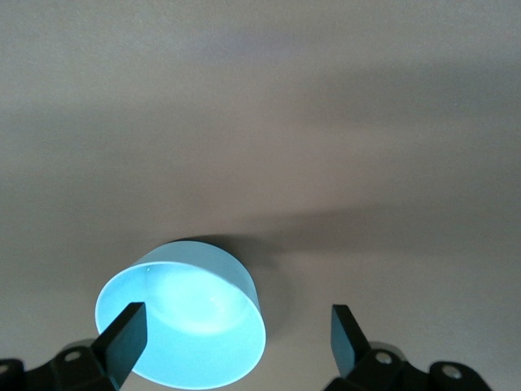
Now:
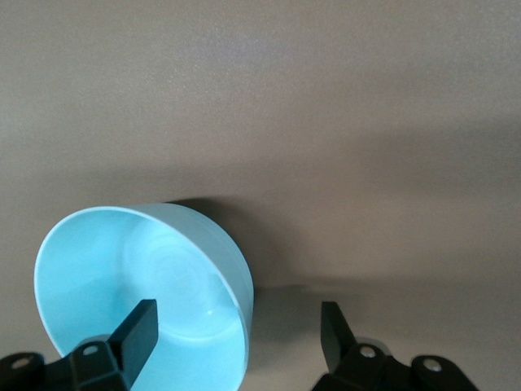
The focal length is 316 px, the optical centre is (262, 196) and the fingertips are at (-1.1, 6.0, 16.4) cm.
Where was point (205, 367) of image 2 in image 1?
[227, 347]
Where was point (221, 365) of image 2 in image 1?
[240, 343]
